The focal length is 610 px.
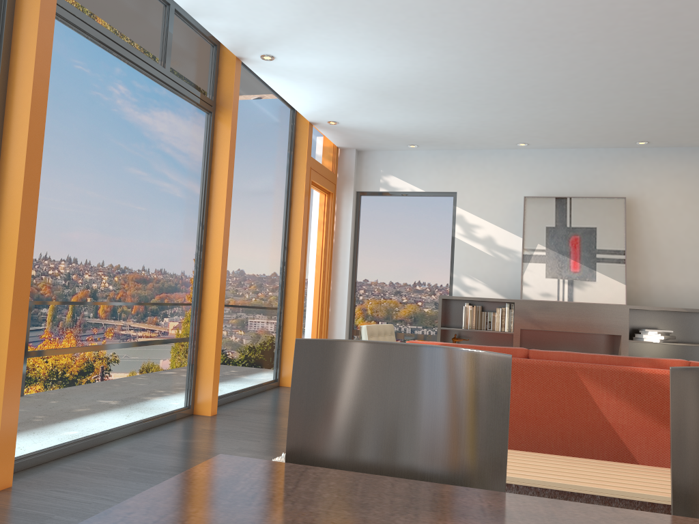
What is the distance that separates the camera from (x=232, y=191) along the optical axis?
539cm

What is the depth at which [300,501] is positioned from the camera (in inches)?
40.8

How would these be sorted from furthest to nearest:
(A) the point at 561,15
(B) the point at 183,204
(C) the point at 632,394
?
1. (B) the point at 183,204
2. (A) the point at 561,15
3. (C) the point at 632,394

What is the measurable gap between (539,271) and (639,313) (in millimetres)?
1265

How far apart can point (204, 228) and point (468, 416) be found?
427cm

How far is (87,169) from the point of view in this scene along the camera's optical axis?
3858mm

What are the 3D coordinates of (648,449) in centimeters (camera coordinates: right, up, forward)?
(148, -96, 299)

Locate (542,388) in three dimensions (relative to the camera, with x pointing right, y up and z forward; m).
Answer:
(0.99, -0.68, 3.10)

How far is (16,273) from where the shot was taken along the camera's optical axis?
3.10 m

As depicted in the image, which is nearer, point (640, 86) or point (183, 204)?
point (183, 204)

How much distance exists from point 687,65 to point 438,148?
351 centimetres

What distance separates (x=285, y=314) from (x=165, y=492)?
6091 mm

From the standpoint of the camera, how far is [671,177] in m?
7.45

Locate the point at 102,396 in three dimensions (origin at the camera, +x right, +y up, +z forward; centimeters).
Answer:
(-167, -94, 408)

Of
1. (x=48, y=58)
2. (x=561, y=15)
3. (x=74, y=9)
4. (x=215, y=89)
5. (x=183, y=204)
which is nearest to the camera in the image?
(x=48, y=58)

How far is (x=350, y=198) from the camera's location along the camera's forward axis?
331 inches

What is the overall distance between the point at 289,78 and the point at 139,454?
365cm

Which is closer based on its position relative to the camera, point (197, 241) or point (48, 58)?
point (48, 58)

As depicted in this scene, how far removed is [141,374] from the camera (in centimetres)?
450

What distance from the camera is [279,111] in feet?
22.5

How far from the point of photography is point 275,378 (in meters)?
7.00

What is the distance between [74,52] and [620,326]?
6.04 m
